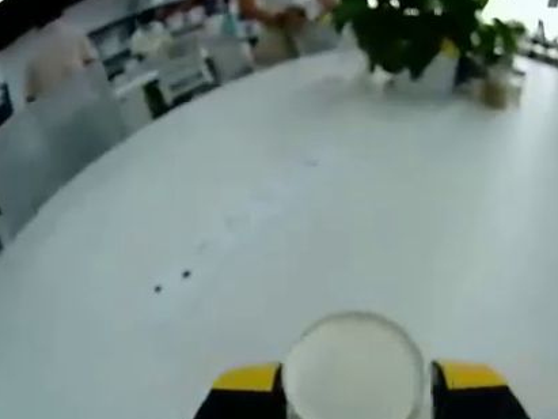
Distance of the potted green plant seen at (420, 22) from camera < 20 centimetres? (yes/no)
no
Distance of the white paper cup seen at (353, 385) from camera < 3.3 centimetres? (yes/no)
no
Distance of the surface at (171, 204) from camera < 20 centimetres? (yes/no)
no
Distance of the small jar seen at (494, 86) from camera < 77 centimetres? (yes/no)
yes
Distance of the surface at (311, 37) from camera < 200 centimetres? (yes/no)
yes
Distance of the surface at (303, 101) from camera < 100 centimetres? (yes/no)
yes
